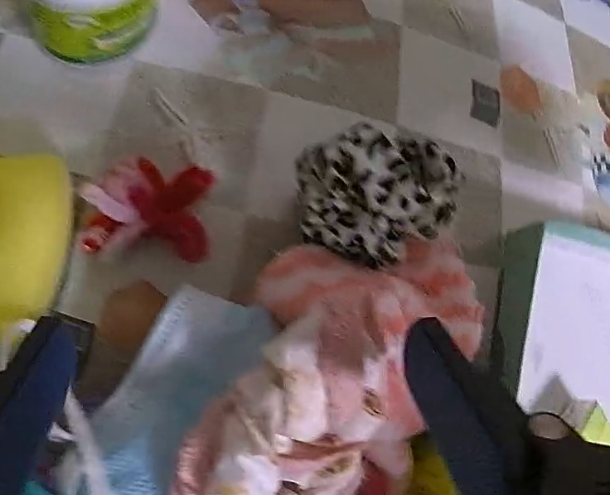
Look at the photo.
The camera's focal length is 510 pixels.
(1) Where along the depth axis is pixel (418, 175), counting from the camera? Give it in inches.
Solution: About 5.9in
(2) Where along the depth axis is pixel (132, 214), counting from the camera? Give it in inches.
Solution: About 7.3in
(3) Where along the depth axis is pixel (476, 305), counting from the camera? Give it in inches.
Solution: About 8.0in
(4) Where along the depth axis is pixel (173, 481), counting from the camera? Give it in inches.
Solution: About 5.3in
(5) Where along the depth axis is pixel (41, 382), counting from the camera? Give it in inches.
Solution: About 3.4in
